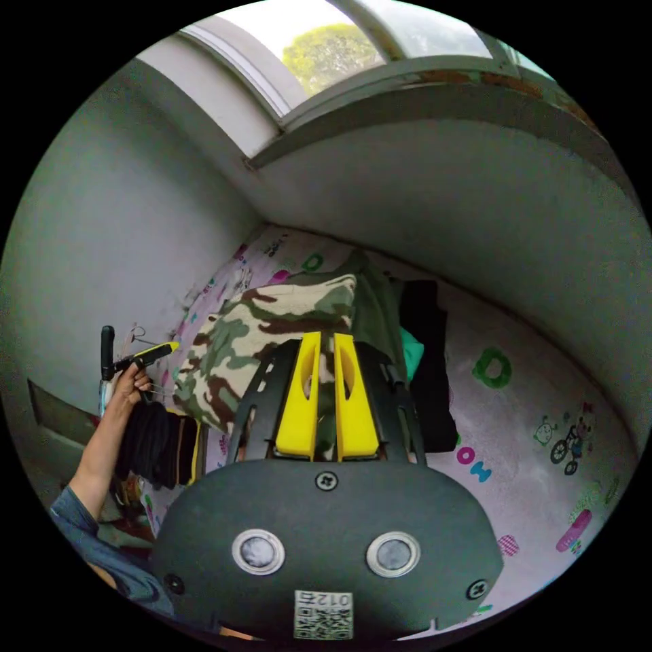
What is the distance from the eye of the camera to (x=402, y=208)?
0.381m

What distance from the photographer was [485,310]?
37.9cm

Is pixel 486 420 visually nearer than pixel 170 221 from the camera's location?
Yes

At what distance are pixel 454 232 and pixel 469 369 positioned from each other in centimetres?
30.3

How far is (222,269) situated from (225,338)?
1.182 metres

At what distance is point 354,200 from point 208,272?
47.92 inches

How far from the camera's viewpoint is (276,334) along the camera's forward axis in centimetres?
27.5

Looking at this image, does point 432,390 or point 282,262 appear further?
point 282,262

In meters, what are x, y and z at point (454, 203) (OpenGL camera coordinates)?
(0.246, 0.245, -0.270)

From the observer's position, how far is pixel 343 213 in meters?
0.570

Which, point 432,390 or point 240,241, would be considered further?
point 240,241

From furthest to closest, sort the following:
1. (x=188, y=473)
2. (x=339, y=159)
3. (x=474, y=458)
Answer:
(x=188, y=473)
(x=339, y=159)
(x=474, y=458)

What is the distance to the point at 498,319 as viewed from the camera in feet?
1.161

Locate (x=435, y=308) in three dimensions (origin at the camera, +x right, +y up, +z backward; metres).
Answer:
(0.255, 0.051, -0.403)

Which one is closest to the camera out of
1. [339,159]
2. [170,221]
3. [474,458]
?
[474,458]

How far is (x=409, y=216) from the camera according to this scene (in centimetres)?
38.7

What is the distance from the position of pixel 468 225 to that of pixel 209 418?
1.989 feet

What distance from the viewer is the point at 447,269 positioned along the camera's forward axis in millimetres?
439

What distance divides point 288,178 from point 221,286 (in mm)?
833

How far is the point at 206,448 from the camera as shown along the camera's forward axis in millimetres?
584

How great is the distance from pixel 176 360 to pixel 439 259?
1.506m

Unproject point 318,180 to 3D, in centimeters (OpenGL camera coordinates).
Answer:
(-2.6, 46.5, -48.4)

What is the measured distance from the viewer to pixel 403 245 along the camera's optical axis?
0.500 meters
